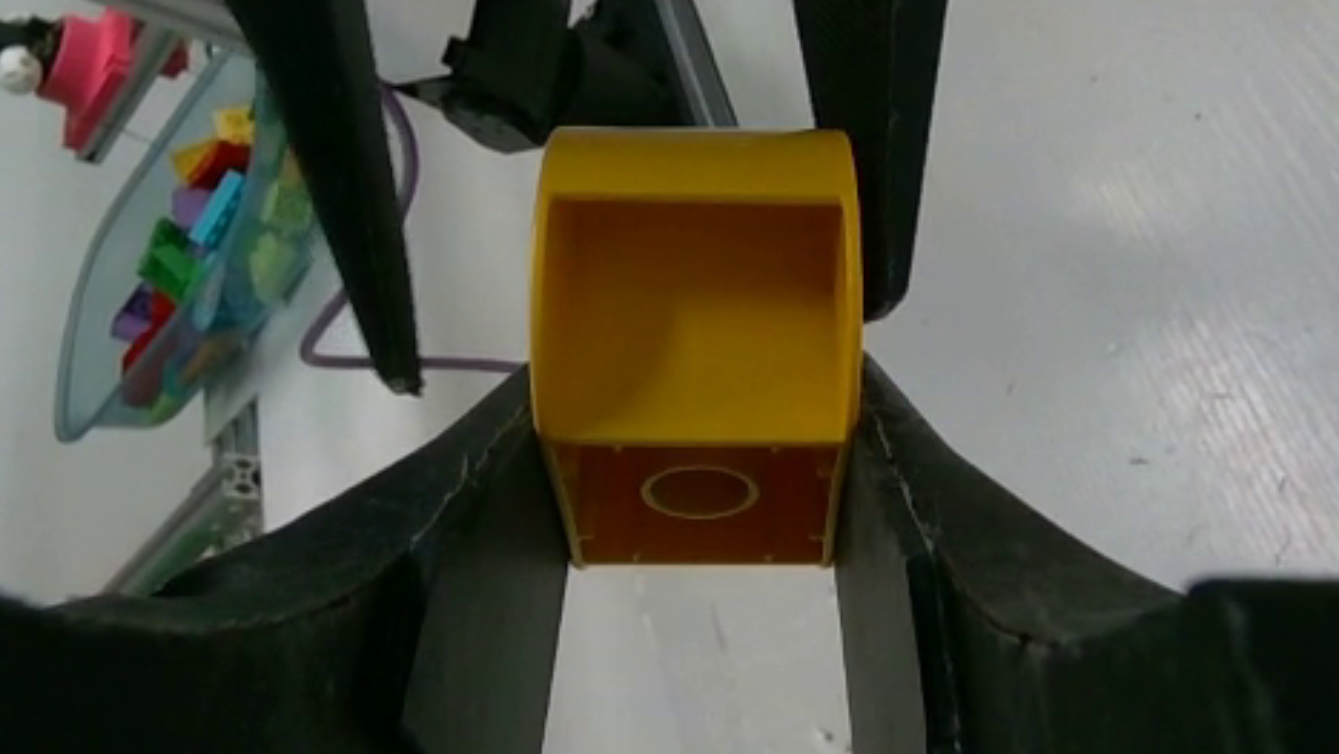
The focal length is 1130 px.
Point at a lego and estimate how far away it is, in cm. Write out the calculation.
Location: (701, 354)
Edge pixels: (531, 348), (861, 348)
Size in the image = 861 - 531 = 330 px
Real size ≈ 3.6 cm
Depth = focal length · real size / size in the image = 1130 · 3.6 / 330 = 12.3 cm
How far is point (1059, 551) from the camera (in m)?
0.08
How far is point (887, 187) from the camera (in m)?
0.13
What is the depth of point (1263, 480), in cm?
35.8
